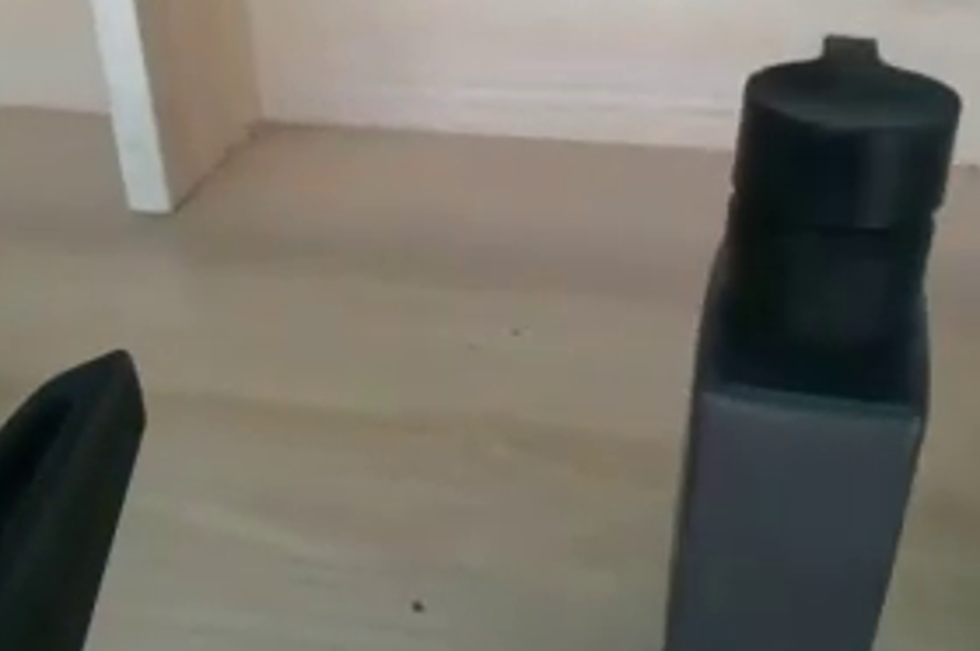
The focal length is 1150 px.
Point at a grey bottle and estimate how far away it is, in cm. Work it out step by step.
Location: (803, 470)
Endpoints: (691, 423), (920, 451)
Apparent size = √((920 - 691)² + (451 - 423)²) = 231 px
Real size ≈ 3.3 cm
Distance = focal length × real size / apparent size = 1150 × 3.3 / 231 = 16.4 cm
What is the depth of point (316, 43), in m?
0.493
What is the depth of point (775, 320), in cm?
17.0
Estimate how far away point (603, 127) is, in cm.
48.3
